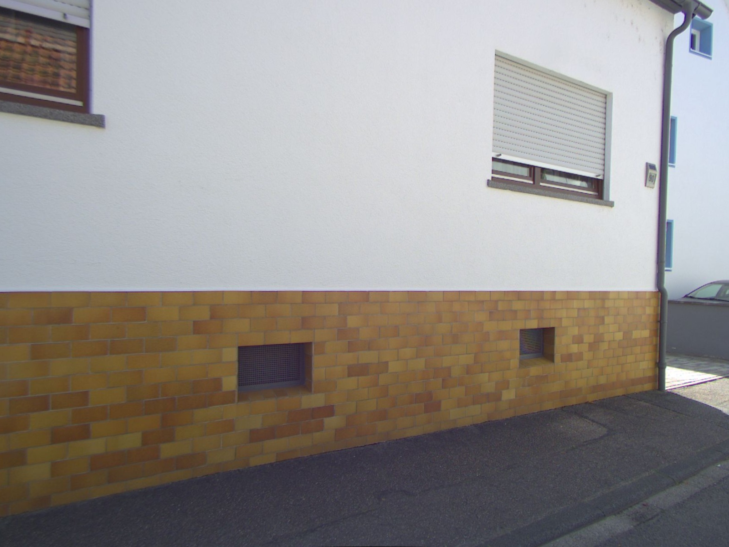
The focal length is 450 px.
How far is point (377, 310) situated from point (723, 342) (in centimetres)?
836

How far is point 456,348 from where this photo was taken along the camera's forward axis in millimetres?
4203

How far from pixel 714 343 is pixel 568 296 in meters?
5.93

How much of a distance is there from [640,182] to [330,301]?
4.63 m

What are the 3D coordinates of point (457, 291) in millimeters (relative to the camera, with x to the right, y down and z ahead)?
(888, 164, 4260)

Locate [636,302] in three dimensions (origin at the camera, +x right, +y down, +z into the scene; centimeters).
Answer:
(355, 36, 576)

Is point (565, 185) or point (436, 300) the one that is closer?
point (436, 300)

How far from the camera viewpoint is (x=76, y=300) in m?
2.78

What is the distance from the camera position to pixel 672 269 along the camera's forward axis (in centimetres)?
1277

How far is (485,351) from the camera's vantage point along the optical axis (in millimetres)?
4419

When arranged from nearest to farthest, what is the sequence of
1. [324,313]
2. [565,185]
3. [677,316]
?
[324,313] < [565,185] < [677,316]

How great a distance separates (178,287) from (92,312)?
1.68 ft

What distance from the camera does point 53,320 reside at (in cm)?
272

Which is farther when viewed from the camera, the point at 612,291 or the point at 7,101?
the point at 612,291

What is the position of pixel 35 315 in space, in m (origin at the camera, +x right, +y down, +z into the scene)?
(-1.93, 0.24, 2.69)

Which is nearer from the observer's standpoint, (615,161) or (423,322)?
(423,322)

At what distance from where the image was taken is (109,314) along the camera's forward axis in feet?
9.39

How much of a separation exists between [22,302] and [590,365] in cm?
545

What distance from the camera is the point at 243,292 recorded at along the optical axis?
3254 millimetres

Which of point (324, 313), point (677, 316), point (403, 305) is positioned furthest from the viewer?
point (677, 316)

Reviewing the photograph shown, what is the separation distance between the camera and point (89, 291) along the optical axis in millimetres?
2827

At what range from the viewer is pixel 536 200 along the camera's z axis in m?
4.80

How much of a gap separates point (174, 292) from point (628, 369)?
17.9 feet
